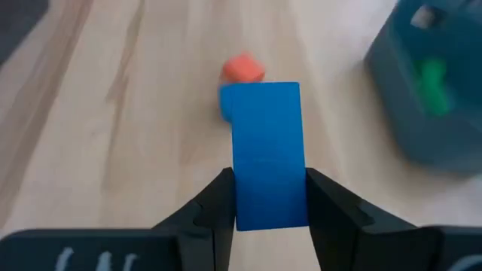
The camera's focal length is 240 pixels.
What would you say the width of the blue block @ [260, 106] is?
The true width of the blue block @ [260, 106] is 2.8 cm.
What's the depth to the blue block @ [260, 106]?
Measured from the camera, the blue block @ [260, 106] is 10.2 cm away.
